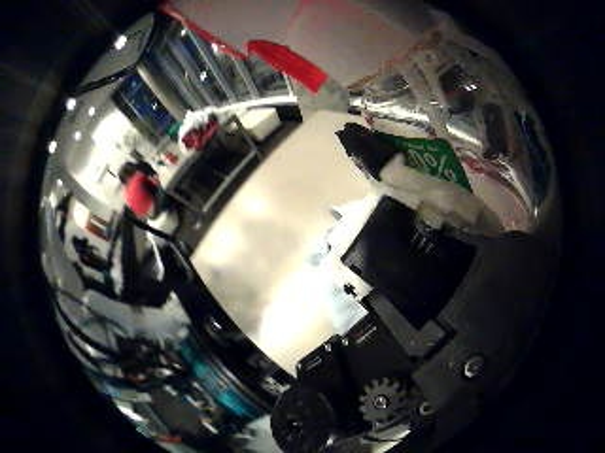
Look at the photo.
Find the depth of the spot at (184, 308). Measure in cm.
32.3
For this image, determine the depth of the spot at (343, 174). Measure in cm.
43.7
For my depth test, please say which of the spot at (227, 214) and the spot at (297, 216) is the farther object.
spot at (227, 214)
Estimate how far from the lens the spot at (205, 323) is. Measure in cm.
34.1
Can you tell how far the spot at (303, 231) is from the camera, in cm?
39.4
